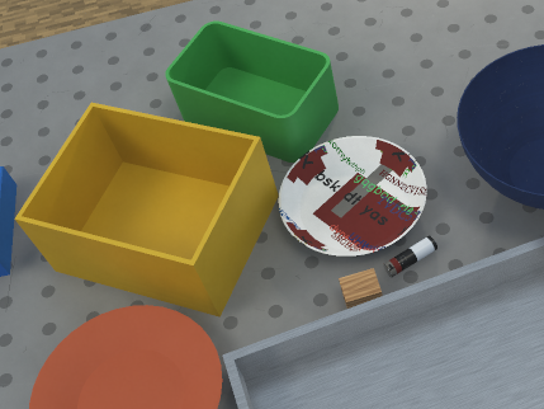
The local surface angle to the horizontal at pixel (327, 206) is 0°.
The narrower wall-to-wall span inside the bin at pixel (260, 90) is 8.4 cm.
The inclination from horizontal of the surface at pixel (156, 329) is 23°.
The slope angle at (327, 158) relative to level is 46°.
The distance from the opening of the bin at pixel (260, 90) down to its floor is 6.2 cm.
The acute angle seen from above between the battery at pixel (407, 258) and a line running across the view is 30°.
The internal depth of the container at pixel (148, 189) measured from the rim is 8.2 cm.
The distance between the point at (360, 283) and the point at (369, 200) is 10.6 cm.
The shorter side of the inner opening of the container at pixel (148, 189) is 13.1 cm.
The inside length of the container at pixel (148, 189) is 16.8 cm.
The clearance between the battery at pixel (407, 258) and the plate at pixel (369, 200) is 1.1 cm.
